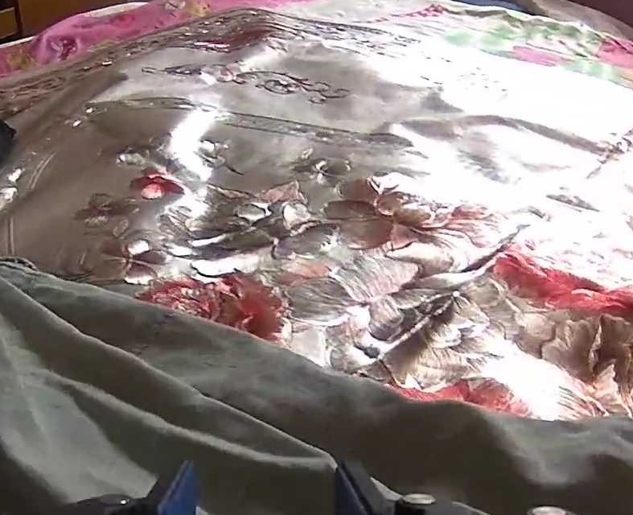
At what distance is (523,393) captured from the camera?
258 mm

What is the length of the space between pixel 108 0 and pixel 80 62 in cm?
85.6

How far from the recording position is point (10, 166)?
433 millimetres

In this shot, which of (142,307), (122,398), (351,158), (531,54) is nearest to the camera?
(122,398)

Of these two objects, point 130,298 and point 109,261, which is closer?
point 130,298

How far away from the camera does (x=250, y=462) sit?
16.2 centimetres

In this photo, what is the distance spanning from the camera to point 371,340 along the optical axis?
28.4 centimetres

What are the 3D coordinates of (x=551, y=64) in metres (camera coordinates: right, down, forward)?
(0.341, -0.284, 0.791)

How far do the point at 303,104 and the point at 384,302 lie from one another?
0.308 m

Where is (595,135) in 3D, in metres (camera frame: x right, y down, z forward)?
(0.270, -0.123, 0.528)

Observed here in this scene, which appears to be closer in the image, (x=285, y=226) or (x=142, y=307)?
(x=142, y=307)

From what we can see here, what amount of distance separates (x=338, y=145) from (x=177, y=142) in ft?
0.426

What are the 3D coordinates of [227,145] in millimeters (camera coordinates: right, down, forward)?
(-70, -91, 473)

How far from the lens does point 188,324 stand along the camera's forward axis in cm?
25.2

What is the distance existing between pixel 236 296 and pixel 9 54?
31.57 inches

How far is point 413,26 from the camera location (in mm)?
936

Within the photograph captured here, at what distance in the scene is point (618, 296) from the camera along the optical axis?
1.055 feet

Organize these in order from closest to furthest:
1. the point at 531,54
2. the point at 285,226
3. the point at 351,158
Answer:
the point at 285,226
the point at 351,158
the point at 531,54

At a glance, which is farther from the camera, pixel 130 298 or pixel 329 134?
pixel 329 134

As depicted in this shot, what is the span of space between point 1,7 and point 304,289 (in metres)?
1.416

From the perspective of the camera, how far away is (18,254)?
328 millimetres

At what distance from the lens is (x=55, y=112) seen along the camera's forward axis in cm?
52.7

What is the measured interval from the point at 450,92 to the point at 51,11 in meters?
1.225
